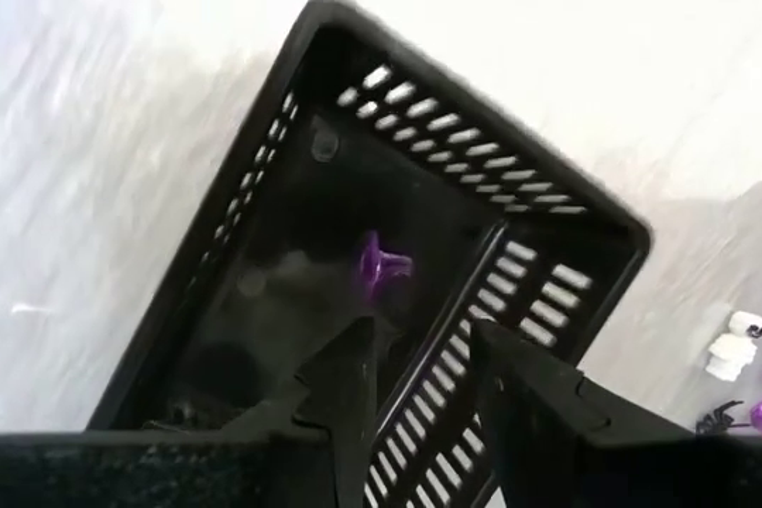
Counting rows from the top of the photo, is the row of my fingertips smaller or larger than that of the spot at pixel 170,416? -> smaller
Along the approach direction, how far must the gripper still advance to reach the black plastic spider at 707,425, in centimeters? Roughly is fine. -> 10cm
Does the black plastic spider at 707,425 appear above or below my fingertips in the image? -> below
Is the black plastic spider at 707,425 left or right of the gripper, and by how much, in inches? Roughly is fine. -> right 6in
